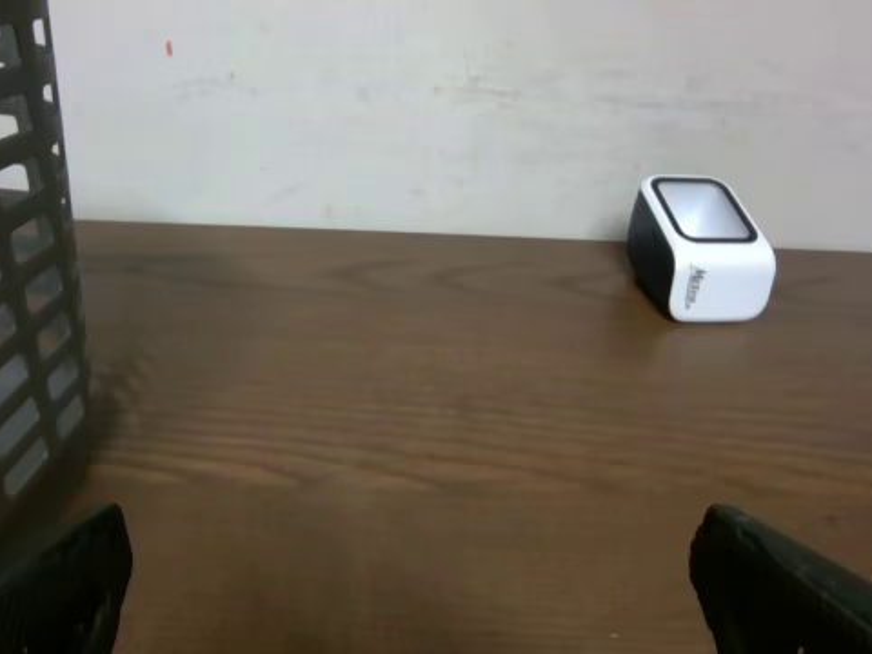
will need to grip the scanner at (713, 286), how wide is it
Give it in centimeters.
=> 11.4 centimeters
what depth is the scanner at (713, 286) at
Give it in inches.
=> 18.0 inches
